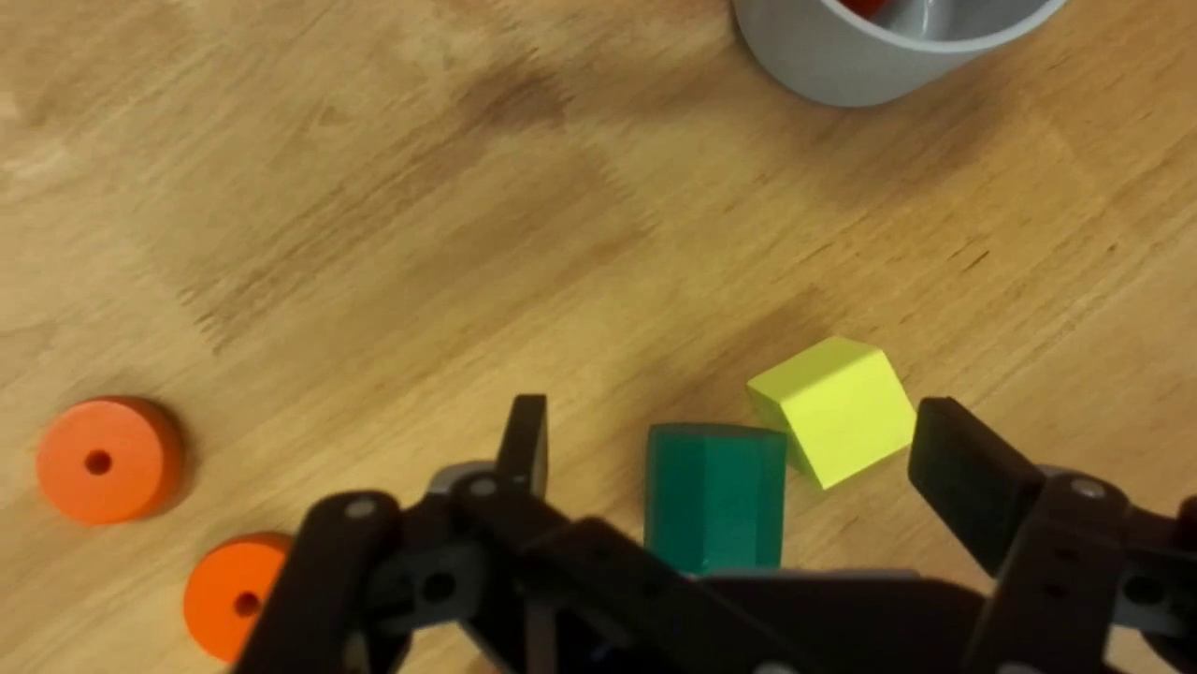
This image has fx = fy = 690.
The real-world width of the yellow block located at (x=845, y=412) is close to 3 centimeters.
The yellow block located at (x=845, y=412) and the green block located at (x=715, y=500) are 4 centimeters apart.
